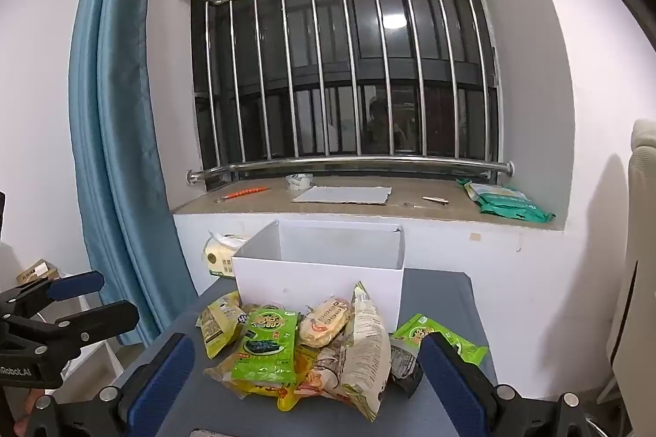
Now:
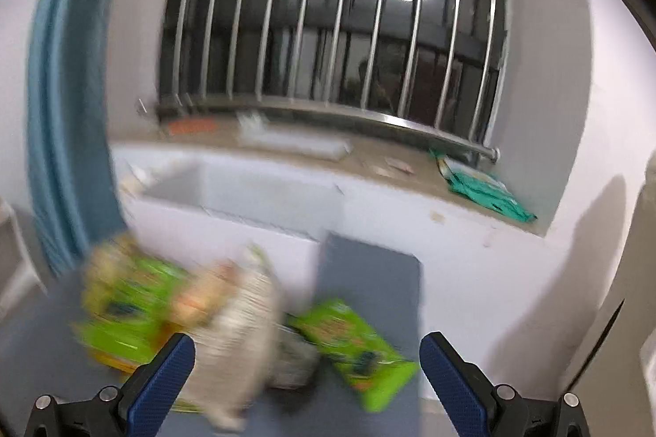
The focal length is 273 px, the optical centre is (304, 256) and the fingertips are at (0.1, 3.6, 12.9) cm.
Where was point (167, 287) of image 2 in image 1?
[288, 323]
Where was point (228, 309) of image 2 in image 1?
[355, 328]
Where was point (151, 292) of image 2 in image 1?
[276, 329]
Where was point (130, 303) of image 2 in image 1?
[261, 339]
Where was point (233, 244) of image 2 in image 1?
[331, 284]
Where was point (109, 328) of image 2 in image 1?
[251, 361]
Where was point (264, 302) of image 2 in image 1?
[378, 320]
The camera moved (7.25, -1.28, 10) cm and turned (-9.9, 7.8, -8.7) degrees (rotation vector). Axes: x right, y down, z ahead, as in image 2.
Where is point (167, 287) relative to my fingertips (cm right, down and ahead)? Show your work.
Match in image 1: (288, 323)
Lens distortion: too large to triangulate
Depth ≈ 27.9 cm
Right of the camera ≈ -15.5 cm
Down from the camera ≈ 3.5 cm
From the fingertips = (right, down, depth) − fingertips = (-15.5, 3.5, 27.9) − (0.1, 3.6, 12.9) = (-15.6, -0.1, 15.0) cm
Between the fingers? no
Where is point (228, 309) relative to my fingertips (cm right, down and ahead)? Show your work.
Match in image 1: (355, 328)
Lens distortion: too large to triangulate
Depth ≈ 23.2 cm
Right of the camera ≈ -6.8 cm
Down from the camera ≈ 4.7 cm
From the fingertips = (right, down, depth) − fingertips = (-6.8, 4.7, 23.2) − (0.1, 3.6, 12.9) = (-6.9, 1.1, 10.3) cm
Between the fingers? no
